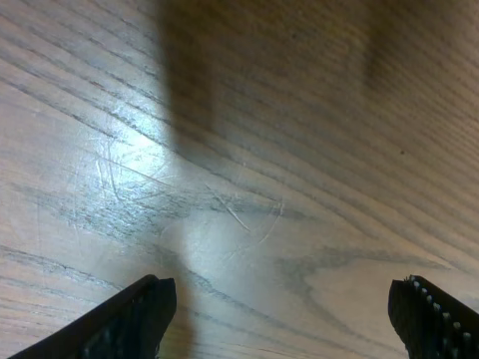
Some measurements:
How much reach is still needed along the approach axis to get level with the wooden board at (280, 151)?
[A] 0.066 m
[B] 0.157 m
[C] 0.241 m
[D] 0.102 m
[A] 0.066 m
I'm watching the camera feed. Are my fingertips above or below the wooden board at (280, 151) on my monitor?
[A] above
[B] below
[B] below
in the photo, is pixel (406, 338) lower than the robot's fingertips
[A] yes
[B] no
[A] yes
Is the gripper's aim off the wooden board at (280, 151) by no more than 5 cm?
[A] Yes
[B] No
[A] Yes
